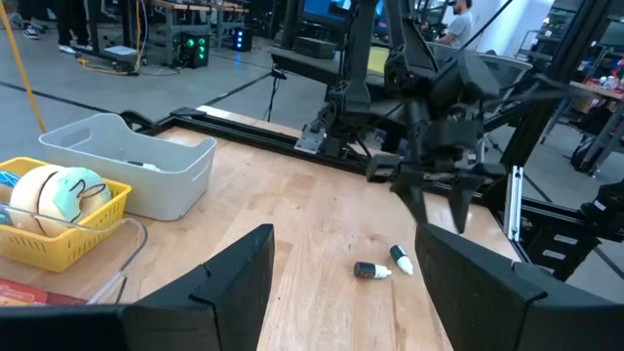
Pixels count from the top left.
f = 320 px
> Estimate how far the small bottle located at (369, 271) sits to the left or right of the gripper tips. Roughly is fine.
Right 6 centimetres
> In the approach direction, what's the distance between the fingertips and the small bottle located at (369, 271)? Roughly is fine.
25 centimetres
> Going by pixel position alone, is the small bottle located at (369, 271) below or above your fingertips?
Below
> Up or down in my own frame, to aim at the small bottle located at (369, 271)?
Down
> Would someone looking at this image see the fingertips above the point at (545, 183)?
No
